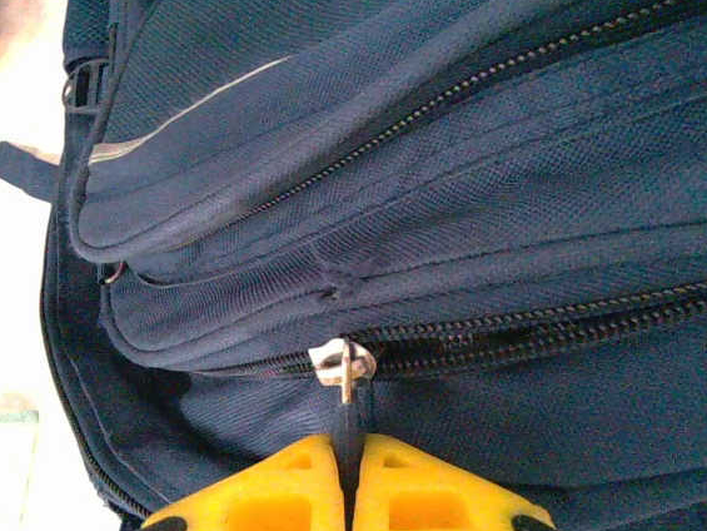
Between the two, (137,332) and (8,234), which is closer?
(137,332)

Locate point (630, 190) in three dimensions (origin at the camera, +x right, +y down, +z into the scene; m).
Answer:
(0.051, -0.014, 0.092)

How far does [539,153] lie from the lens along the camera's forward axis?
3.83 inches

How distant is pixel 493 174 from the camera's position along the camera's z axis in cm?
10.0

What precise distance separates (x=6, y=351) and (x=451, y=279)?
0.282m

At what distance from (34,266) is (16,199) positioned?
0.059 meters

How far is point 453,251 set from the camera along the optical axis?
10.3 cm

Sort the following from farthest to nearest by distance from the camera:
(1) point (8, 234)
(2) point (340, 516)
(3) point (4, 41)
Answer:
(3) point (4, 41)
(1) point (8, 234)
(2) point (340, 516)

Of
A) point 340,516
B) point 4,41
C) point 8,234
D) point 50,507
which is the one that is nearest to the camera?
point 340,516

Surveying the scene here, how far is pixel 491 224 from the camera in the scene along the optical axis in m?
0.100

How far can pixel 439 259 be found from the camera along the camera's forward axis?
105 millimetres

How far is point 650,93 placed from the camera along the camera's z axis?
0.094 metres

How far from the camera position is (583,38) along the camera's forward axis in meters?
0.100

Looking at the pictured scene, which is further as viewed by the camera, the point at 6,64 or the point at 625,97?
the point at 6,64

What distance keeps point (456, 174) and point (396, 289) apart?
28 millimetres

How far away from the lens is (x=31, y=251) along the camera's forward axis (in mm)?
292

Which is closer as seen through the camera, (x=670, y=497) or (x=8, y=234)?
(x=670, y=497)

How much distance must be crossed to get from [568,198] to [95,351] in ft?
0.541

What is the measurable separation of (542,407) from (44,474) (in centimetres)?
24.2

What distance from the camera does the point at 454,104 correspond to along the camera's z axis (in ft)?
0.354

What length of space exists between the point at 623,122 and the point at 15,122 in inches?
15.30

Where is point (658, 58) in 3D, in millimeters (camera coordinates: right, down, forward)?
(58, -39, 95)

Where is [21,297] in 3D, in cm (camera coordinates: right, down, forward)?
(-19.6, 1.9, 28.2)
